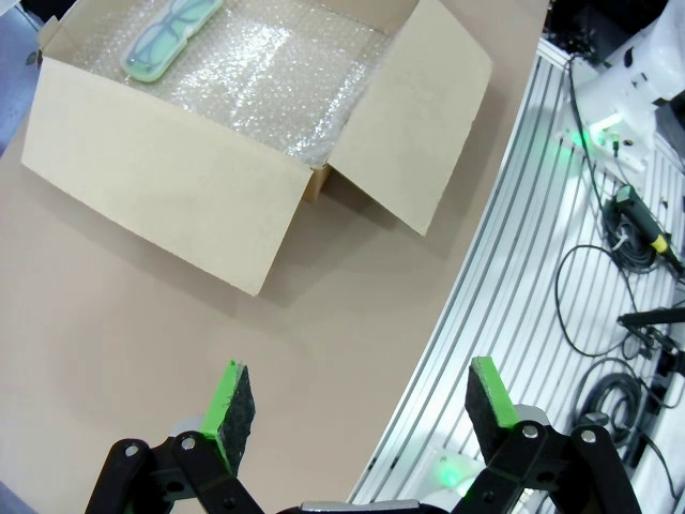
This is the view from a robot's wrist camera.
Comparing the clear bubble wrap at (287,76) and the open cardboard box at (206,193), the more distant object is the clear bubble wrap.
